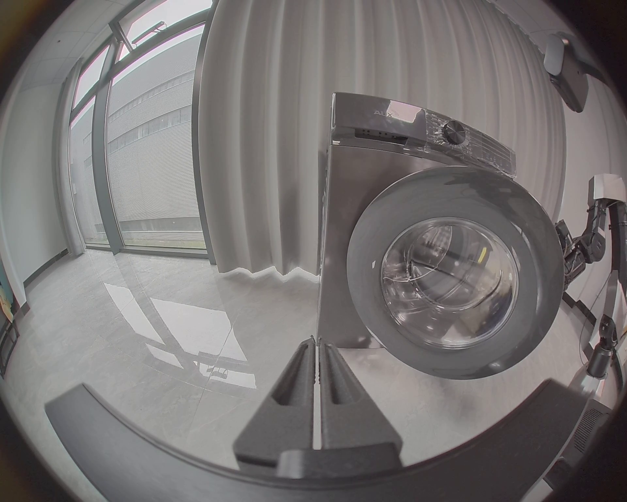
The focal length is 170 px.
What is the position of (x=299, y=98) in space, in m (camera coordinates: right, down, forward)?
(-0.071, -0.770, 0.682)

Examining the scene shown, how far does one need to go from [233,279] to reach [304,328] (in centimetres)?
59.4

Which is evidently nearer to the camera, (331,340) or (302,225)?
(331,340)

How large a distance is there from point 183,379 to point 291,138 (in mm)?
1179

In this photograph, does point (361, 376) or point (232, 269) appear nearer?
point (361, 376)

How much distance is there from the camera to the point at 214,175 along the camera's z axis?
821 mm

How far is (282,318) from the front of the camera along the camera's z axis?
2.627 feet

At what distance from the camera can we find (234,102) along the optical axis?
2.137 ft

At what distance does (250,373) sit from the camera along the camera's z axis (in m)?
0.533

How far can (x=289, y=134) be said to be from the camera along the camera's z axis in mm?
757

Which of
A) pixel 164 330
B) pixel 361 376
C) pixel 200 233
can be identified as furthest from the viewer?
pixel 200 233

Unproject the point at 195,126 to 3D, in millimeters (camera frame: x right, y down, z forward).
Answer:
(-711, -749, 750)

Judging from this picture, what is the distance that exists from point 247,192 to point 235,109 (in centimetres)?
45.5

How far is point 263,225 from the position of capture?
98.7 cm

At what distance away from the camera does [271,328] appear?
734 mm

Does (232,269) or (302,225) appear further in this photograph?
(232,269)

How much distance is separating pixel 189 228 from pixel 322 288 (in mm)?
1269

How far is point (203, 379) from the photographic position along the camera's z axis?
18.55 inches

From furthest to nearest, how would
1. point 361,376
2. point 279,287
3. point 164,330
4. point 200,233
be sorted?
point 200,233, point 279,287, point 164,330, point 361,376

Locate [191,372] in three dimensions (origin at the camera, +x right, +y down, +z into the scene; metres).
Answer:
(-0.474, 0.475, 0.481)

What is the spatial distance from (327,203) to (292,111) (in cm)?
68.6

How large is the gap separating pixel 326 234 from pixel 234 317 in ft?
2.182

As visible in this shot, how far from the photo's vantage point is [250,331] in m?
0.711
